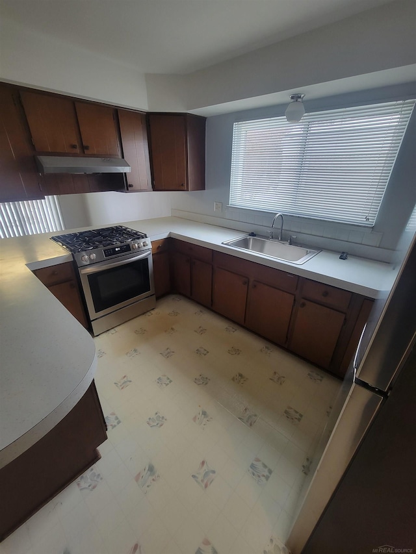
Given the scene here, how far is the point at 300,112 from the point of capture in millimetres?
1618

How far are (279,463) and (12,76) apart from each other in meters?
3.02

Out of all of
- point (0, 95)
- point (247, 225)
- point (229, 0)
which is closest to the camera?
point (229, 0)

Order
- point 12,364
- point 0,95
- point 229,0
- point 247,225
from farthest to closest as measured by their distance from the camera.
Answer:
point 247,225 → point 0,95 → point 229,0 → point 12,364

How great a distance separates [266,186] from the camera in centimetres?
226

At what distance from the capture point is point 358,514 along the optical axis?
2.21ft

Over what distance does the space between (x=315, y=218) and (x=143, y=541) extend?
2.36 m

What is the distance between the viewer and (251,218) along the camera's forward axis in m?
2.45

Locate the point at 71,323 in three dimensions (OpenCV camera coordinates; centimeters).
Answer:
(-57, 19, 94)

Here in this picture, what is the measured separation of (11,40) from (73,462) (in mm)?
2606

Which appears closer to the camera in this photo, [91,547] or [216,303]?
[91,547]

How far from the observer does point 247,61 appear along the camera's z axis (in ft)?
5.64

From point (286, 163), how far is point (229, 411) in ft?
7.01

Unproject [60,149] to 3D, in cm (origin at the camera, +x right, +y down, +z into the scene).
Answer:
(-126, -109, 191)

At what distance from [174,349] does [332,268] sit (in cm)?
150

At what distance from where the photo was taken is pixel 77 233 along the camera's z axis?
2297mm

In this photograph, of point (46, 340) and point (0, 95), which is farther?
point (0, 95)

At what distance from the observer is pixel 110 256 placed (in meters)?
2.07

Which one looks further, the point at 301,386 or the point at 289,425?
the point at 301,386

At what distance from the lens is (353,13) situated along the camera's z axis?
4.09ft

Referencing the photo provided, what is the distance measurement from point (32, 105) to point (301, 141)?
7.12 feet

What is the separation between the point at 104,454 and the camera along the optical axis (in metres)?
1.31

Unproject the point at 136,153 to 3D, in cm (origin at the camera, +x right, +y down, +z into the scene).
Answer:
(-76, -132, 238)
